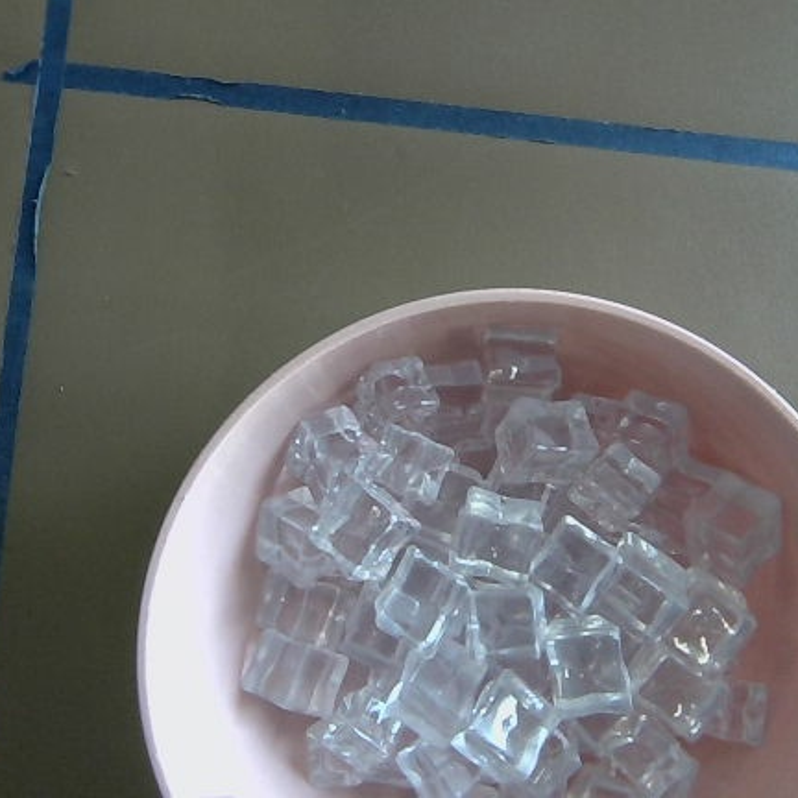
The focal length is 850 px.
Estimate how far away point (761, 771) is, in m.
0.26
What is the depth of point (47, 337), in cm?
33.3
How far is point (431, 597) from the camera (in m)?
0.27
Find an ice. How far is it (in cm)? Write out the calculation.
Pixel: (287, 673)
Endpoints: (248, 659), (337, 690)
Apparent size = sqrt((337 - 248)**2 + (690 - 659)**2) = 94 px
Actual size ~ 3.1 cm
Depth = focal length * actual size / apparent size = 850 * 3.1 / 94 = 28.0 cm
